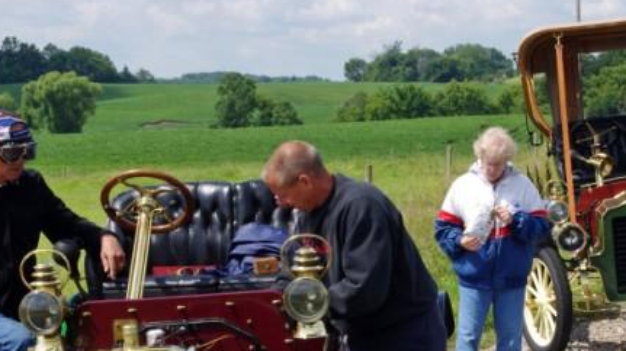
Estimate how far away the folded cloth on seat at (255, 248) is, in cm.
740.2
